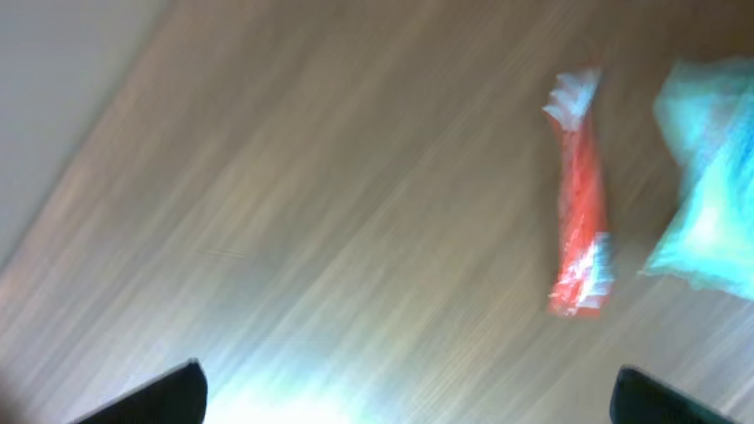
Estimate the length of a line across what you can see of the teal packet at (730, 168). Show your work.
Physical span ~ 14.9 cm
Edges: (717, 288), (743, 59)
Span in the image = sqrt((743 - 717)**2 + (288 - 59)**2) = 230 px
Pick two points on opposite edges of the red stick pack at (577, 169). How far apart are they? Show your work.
Physical span ~ 16.6 cm
Edges: (575, 74), (581, 317)
Span in the image = sqrt((581 - 575)**2 + (317 - 74)**2) = 243 px
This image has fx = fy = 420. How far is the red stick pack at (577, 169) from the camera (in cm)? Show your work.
Distance from the camera = focal length * physical span / span in the image = 420 * 16.6 / 243 = 28.7 cm
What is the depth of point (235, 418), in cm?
32.9
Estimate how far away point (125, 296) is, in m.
0.35
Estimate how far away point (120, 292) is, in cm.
35.7
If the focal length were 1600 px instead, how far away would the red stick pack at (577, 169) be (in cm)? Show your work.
Distance from the camera = focal length * physical span / span in the image = 1600 * 16.6 / 243 = 109.3 cm
